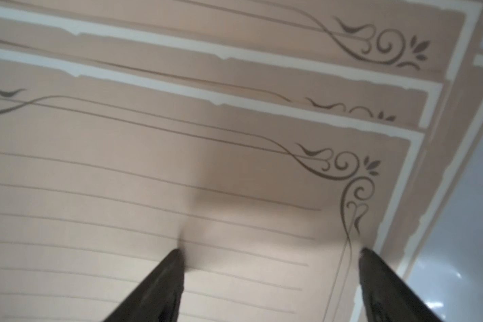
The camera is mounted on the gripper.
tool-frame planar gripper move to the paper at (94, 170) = 0.066 m left, then 0.037 m up
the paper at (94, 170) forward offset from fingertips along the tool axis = 0.007 m
